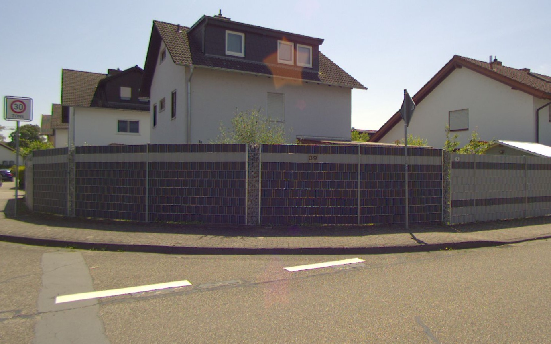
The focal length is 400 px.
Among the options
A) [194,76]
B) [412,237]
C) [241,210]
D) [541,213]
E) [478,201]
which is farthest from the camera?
[194,76]

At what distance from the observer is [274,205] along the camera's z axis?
30.3 feet

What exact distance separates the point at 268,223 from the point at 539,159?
9.46m

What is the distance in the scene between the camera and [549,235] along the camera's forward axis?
9.03 meters

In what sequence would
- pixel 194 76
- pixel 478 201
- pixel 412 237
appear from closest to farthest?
pixel 412 237, pixel 478 201, pixel 194 76

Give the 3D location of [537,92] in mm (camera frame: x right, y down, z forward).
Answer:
(13564, -3931, 19650)

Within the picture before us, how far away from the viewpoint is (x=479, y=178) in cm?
1098

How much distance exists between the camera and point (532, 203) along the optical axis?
12.2m

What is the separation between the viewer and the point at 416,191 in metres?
9.89

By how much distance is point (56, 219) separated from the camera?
1008 cm

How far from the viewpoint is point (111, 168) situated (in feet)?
33.5

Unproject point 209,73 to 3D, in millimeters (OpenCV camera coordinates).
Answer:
(-2902, -4180, 17640)

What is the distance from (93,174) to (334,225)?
6.36 metres

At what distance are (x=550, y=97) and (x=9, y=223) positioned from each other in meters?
25.3

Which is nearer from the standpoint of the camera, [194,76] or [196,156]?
[196,156]

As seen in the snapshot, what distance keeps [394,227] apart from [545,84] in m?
19.2

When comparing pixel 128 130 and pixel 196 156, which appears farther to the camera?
pixel 128 130

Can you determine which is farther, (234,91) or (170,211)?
(234,91)

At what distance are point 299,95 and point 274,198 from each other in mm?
11484

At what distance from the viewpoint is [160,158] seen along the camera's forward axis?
969 centimetres

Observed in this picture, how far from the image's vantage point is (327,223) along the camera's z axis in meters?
9.18

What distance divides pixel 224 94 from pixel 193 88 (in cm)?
142

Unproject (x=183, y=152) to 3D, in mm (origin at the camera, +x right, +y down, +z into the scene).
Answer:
(-2179, -444, 9498)
